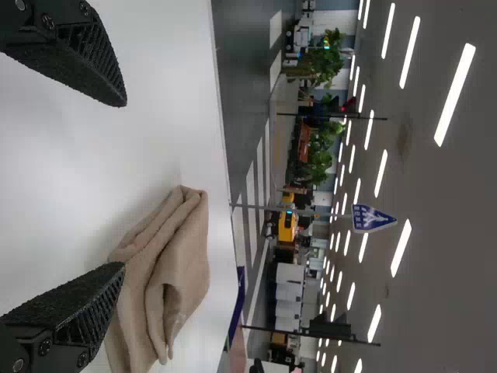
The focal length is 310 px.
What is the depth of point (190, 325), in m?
0.58
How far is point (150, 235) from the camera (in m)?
0.34
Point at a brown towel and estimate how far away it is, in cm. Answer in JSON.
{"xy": [163, 252], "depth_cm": 34.5}
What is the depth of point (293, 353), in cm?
960.7
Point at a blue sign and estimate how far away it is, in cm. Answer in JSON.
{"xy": [368, 219], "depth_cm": 345.2}
